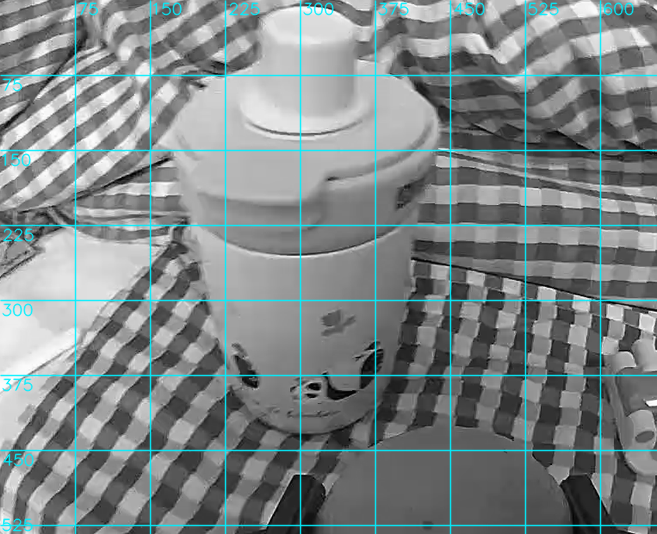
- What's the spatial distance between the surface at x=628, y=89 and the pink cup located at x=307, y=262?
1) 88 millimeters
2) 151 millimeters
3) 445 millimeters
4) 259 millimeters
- 2)
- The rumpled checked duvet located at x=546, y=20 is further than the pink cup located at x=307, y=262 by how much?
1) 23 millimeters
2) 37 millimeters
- 2)
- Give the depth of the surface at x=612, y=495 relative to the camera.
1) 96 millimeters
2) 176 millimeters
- 2)
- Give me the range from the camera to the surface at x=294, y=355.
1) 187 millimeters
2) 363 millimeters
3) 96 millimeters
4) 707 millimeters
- 1)
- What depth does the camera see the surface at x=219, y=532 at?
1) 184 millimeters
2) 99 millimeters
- 1)
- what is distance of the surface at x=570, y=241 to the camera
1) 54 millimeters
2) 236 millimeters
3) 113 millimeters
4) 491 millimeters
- 2)
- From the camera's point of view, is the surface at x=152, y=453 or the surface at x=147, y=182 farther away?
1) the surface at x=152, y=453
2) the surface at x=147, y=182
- 2)
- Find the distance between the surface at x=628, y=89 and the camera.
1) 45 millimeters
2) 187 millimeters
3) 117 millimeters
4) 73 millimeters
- 2)
